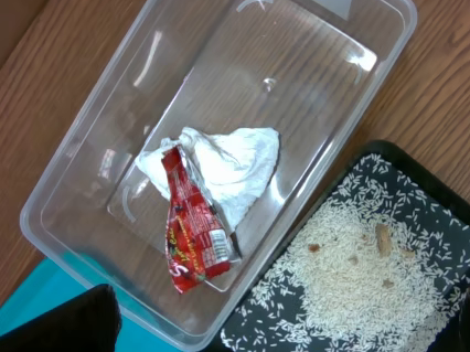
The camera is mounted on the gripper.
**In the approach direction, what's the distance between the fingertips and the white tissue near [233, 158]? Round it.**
10 inches

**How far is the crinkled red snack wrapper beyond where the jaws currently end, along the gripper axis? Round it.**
8 inches

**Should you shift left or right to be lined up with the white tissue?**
left

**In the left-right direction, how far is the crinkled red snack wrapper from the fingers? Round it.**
left 3 inches

